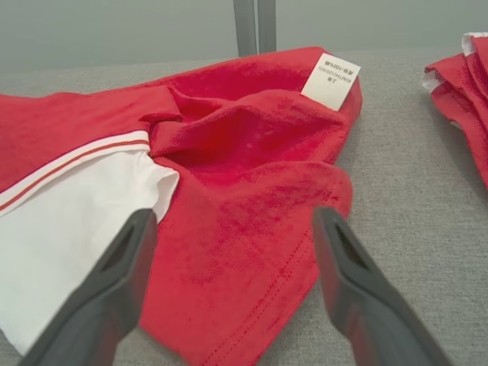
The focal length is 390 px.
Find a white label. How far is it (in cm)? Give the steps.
Pixel: (334, 75)
Endpoints: (319, 102), (342, 59)
Apparent size = sqrt((342 - 319)^2 + (102 - 59)^2) = 49 px
True size ≈ 3.0 cm
Distance = focal length * true size / apparent size = 390 * 3.0 / 49 = 23.9 cm
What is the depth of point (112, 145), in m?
0.264
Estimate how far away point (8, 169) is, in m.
0.277
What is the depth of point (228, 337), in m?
0.177
